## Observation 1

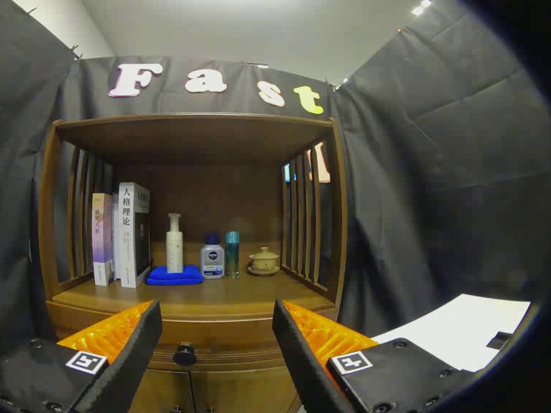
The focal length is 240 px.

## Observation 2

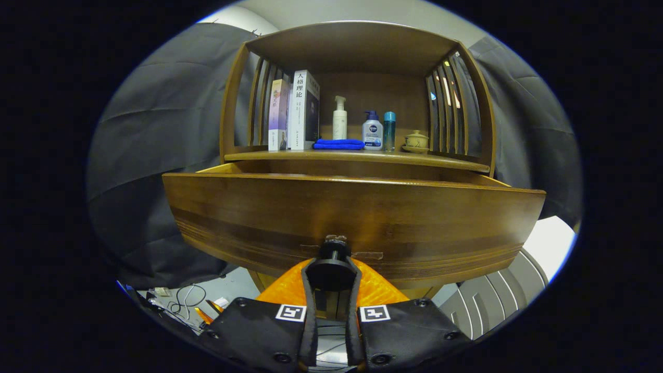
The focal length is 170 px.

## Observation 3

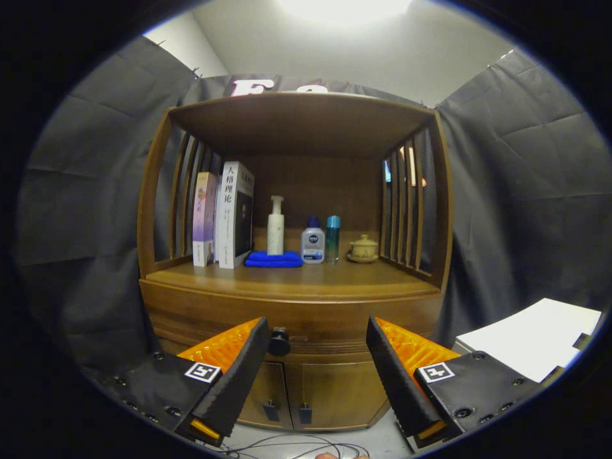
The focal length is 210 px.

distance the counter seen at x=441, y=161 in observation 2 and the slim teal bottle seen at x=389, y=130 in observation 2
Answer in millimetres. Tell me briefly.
They're about 274 millimetres apart.

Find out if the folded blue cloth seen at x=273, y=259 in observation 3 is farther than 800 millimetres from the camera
no

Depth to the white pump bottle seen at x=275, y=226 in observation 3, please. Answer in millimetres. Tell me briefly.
539 millimetres from the camera.

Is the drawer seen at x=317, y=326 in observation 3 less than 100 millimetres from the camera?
no

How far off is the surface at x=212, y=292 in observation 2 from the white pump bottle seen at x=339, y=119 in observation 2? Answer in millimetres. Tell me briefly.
1165 millimetres

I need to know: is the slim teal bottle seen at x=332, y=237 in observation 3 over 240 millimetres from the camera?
yes

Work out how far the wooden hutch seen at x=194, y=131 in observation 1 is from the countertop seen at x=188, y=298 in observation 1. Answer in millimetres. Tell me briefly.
386 millimetres

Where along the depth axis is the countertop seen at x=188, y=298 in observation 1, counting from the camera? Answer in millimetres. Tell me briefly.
Its depth is about 417 millimetres.

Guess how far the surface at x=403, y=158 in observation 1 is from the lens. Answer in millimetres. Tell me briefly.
Depth: 1084 millimetres.

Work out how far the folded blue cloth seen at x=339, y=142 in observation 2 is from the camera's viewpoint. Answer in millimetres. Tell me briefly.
It's about 447 millimetres away.

